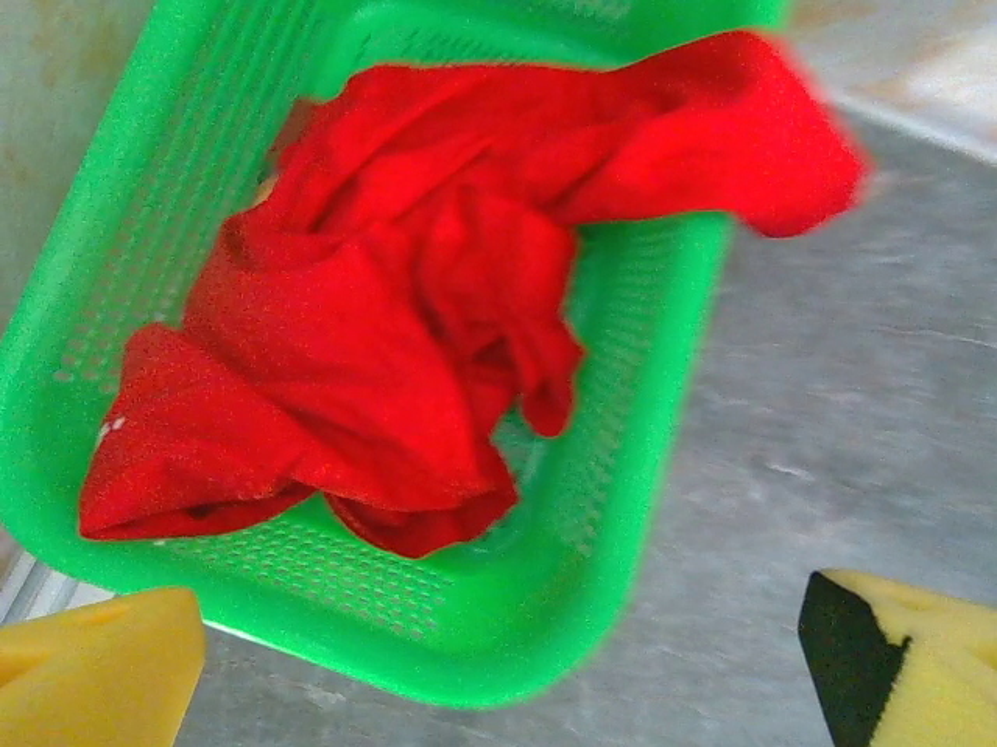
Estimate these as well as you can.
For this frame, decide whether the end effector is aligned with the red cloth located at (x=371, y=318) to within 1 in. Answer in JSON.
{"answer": false}

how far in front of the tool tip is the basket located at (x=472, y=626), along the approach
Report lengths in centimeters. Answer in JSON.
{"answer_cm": 11.0}

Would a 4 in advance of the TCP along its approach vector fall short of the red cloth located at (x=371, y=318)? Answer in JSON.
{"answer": true}

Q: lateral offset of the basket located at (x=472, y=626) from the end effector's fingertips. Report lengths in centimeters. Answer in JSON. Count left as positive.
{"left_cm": 1.0}

